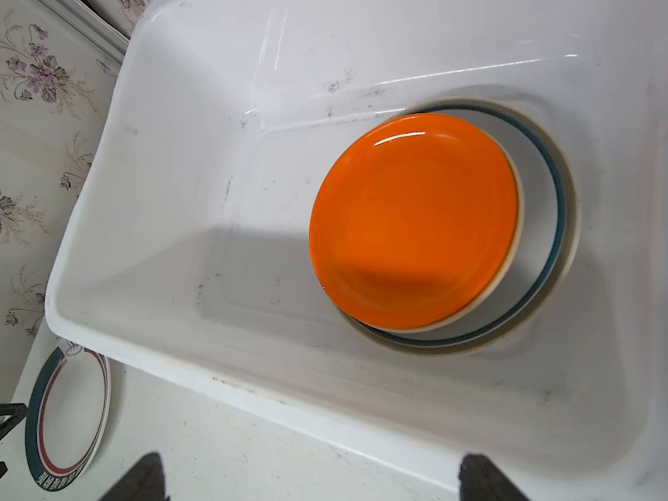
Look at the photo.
**Is the bin at pixel (202, 244) at a smaller or larger distance from the camera than the orange plate at pixel (414, 225)? Say closer or farther.**
Farther.

**For avoiding the bin at pixel (202, 244), which lateral direction is correct for the gripper?**
Right.

**To reach the orange plate at pixel (414, 225), does the bin at pixel (202, 244) need to go left or right, judging by the image?**
Right.

